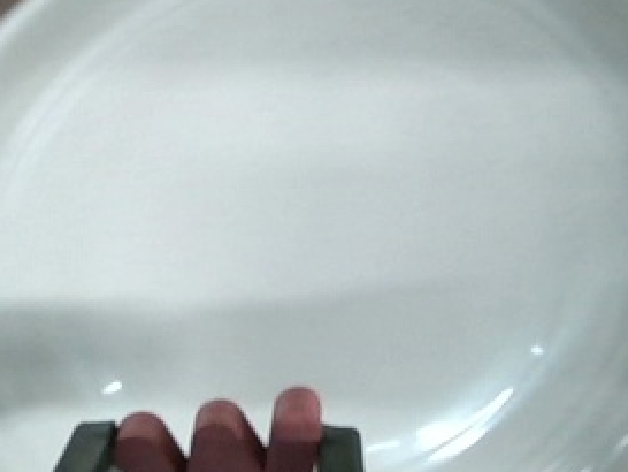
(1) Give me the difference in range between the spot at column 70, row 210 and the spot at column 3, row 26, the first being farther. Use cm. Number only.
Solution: 3.8
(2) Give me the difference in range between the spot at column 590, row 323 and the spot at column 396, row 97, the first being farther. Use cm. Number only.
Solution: 3.4
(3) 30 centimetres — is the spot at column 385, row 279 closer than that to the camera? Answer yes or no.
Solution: Yes
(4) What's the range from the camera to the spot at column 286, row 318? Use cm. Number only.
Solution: 21.6
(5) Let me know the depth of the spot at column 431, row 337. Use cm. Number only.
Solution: 22.6
